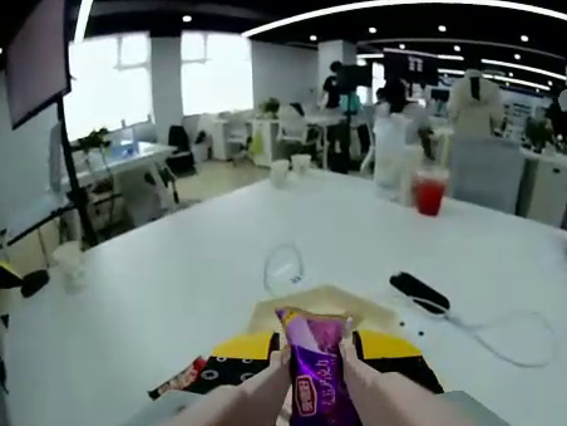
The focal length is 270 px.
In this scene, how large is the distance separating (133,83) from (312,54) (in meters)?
4.595

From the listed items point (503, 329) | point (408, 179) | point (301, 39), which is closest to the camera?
point (503, 329)

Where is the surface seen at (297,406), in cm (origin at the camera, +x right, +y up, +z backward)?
(0.3, -7.6, -8.4)

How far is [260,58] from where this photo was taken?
5.291 m

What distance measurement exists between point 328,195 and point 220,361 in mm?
776

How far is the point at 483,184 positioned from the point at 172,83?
5.032 metres

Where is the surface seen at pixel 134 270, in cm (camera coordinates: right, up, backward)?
(-32.7, -12.4, -50.4)

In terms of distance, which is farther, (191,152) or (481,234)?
(191,152)

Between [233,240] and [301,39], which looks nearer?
[233,240]

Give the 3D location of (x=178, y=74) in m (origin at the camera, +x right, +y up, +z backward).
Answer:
(-2.070, 2.577, -4.282)

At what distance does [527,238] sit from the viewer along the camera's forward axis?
0.474m

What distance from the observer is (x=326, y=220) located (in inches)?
26.49

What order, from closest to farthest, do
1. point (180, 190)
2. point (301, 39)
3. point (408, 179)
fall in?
point (408, 179), point (180, 190), point (301, 39)

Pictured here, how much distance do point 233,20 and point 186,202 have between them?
3959 millimetres

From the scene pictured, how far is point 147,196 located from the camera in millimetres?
2489

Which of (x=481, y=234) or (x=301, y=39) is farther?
(x=301, y=39)

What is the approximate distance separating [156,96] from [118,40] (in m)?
1.370

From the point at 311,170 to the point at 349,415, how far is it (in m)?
1.065

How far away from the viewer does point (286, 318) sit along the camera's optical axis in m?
0.122

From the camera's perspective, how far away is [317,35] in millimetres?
5221

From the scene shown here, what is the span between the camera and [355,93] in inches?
138.12

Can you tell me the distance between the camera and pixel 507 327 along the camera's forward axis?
0.272 meters

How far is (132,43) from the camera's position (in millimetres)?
3431
